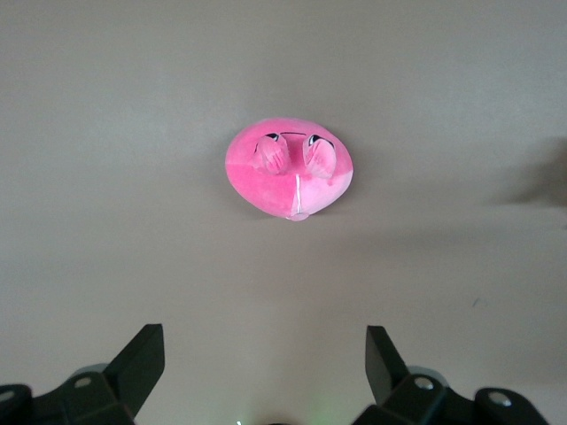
Q1. I need the actual distance from the spot at (348, 287) to the spot at (438, 280), not the on-screen one. I need it in millimeters. Reply in plain English.
A1. The spot at (348, 287) and the spot at (438, 280) sit about 161 millimeters from each other.

Q2. I need the actual distance from the spot at (42, 157) to the spot at (155, 297), not the on-screen one. I need it in millimeters. Reply in plain English.
A2. The spot at (42, 157) and the spot at (155, 297) sit about 314 millimeters from each other.

Q3. I need the actual distance from the spot at (18, 173) to the spot at (266, 197), not the on-screen one. I need it in millimeters. Reply in plain English.
A3. The spot at (18, 173) and the spot at (266, 197) sit about 464 millimeters from each other.

Q4. What's the z-distance of the spot at (329, 323) from the camera in millimeters? Reply in plain English.
A4. From the viewpoint of this photo, the spot at (329, 323) is 634 millimeters away.

Q5. Give me the range from the camera to the spot at (42, 157). I need it in millimeters. Reply in plain English.
A5. The camera is separated from the spot at (42, 157) by 593 millimeters.

Q6. From the camera's point of view, is the spot at (348, 287) more than 1000 millimeters away? (Y/N)
A6. N.

Q7. Which of the two, the spot at (438, 280) or the spot at (266, 197), is further from the camera? Reply in plain English.
A7. When the spot at (438, 280) and the spot at (266, 197) are compared by camera distance, the farther is the spot at (438, 280).

Q8. Give me the range from the camera to the spot at (155, 297). I need it in millimeters. Reply in plain English.
A8. The distance between the camera and the spot at (155, 297) comes out to 633 millimeters.

